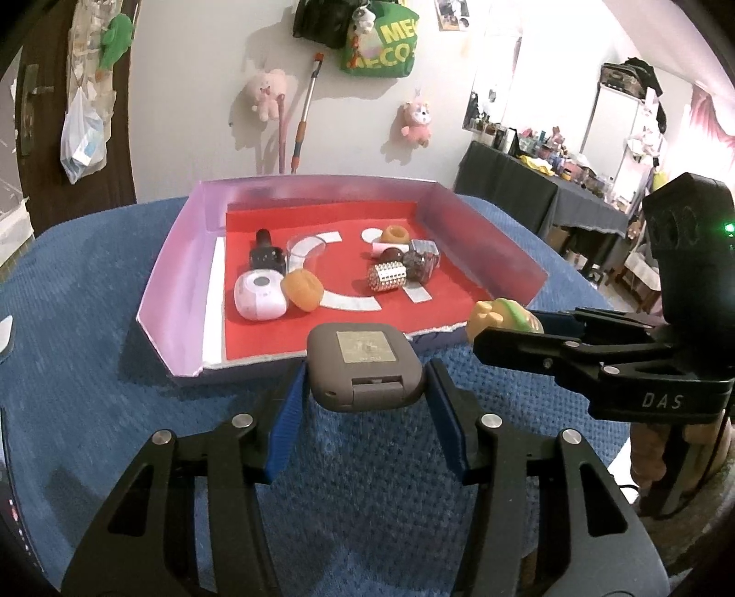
The side of the image the pink-walled tray near (x=170, y=285) must move toward to reach the grey rounded-square case near (x=365, y=368) is the right.
Since the black bottle won't move, the studded silver cylinder must go to the left in the image to meet it.
Horizontal move in the image needed to bring the pink-walled tray near (x=170, y=285) to the orange ridged cup: right.
Along the camera's depth axis, the black bottle relative to the pink-walled tray near (x=170, y=285) is farther.
the pink-walled tray near (x=170, y=285) is the destination; in depth from the camera, the grey rounded-square case near (x=365, y=368) goes farther
